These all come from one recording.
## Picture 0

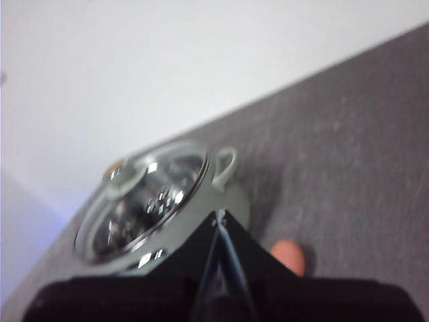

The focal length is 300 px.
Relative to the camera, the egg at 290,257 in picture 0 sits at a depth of 344 mm.
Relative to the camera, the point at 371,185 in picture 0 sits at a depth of 397 mm.
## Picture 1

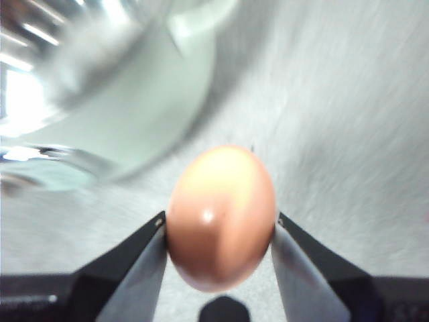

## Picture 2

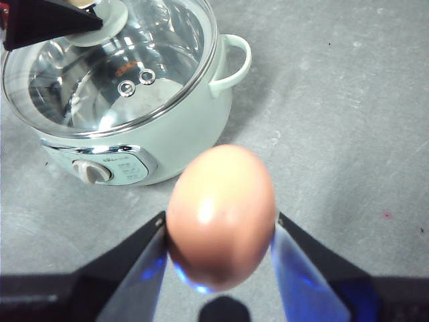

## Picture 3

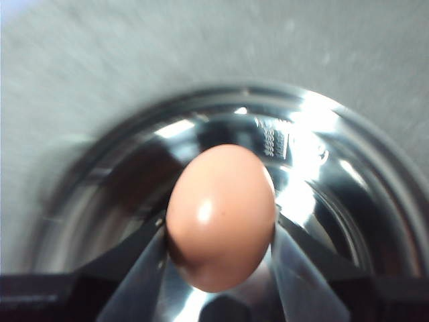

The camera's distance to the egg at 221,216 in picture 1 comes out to 101 mm.
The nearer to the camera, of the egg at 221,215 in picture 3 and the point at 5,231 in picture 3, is the egg at 221,215 in picture 3.
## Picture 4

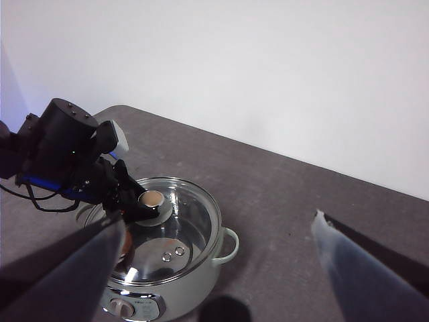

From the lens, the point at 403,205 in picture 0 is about 349 mm away.
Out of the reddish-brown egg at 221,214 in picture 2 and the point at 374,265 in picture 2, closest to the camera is the reddish-brown egg at 221,214 in picture 2.
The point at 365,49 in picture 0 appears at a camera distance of 685 mm.
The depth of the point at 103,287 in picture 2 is 69 mm.
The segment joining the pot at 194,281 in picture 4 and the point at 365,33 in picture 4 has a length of 604 mm.
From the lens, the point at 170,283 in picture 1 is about 265 mm away.
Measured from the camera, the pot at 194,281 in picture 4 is 477 mm away.
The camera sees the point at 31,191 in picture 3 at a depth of 355 mm.
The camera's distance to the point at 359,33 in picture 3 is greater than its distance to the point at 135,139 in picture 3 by 177 mm.
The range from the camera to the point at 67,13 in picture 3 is 508 mm.
